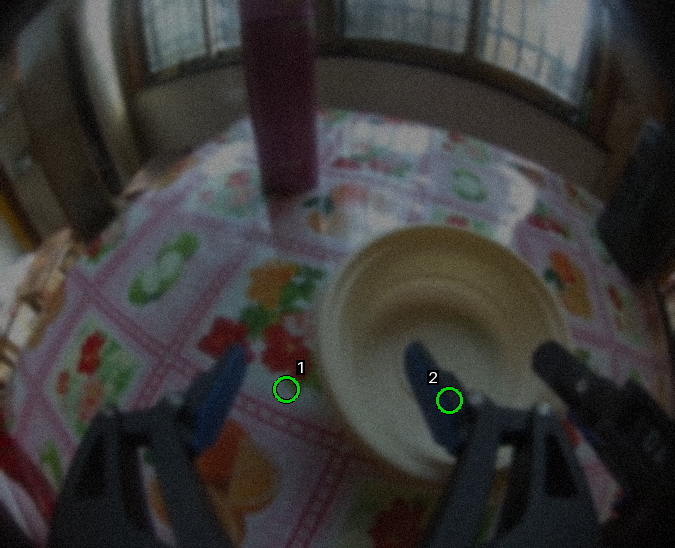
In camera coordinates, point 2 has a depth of 0.072 m.
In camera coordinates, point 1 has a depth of 0.135 m.
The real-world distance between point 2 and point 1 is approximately 0.092 m.
